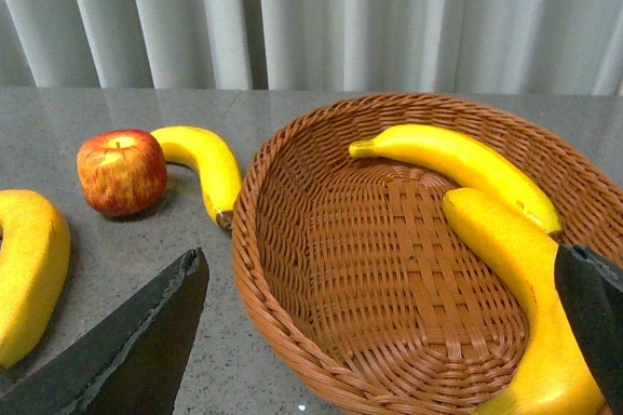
how much do we shift the wrist sideways to center the fingers on the banana @ x=26, y=277
Answer in cm.
=> left by 19.8 cm
tell me up or down in the wrist image to point at the basket @ x=360, y=285
=> down
How far are the fingers' ends from the apple @ x=120, y=163 (cm)?
=> 29.6 cm
if the hand moves 7 cm straight ahead, does it still fall short of the banana @ x=26, y=277
Yes or no?
=> yes
